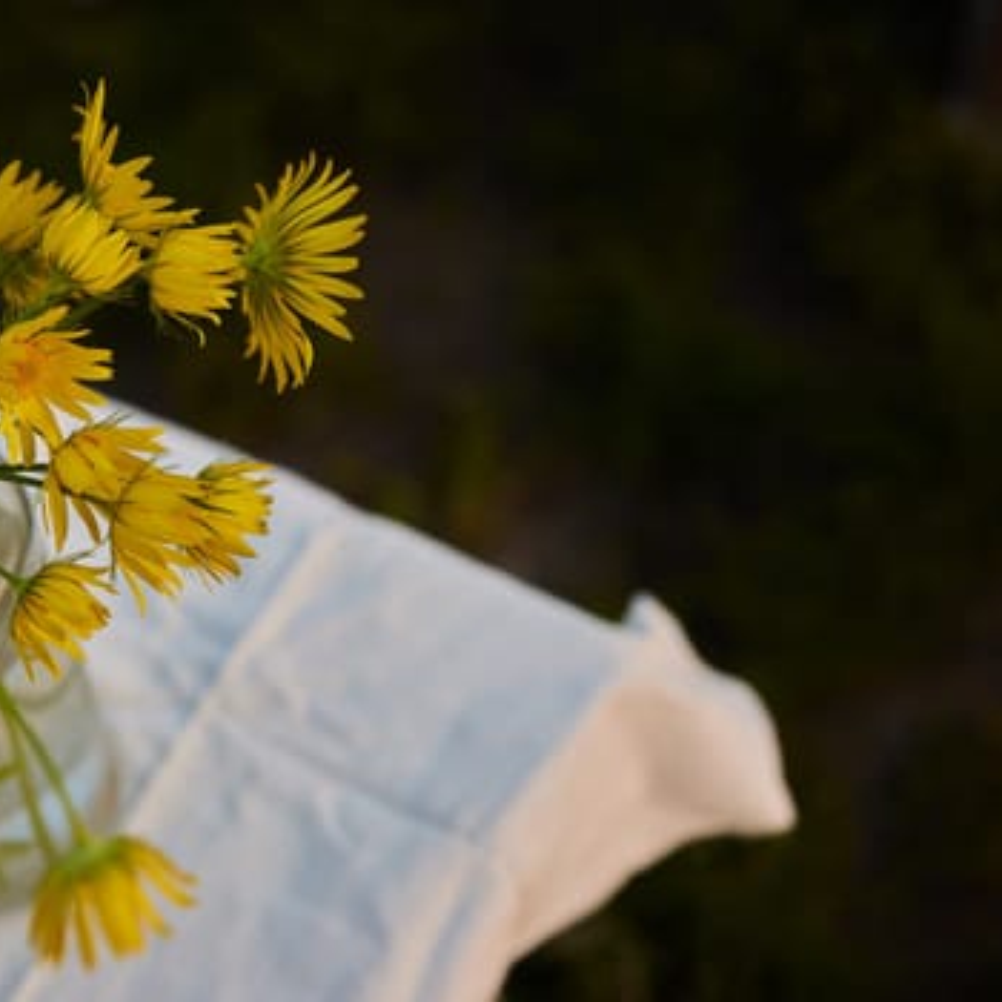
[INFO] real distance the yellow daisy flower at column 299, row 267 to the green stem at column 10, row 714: 0.124 metres
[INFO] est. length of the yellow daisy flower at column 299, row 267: 0.054 metres
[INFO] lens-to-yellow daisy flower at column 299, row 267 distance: 0.602 metres
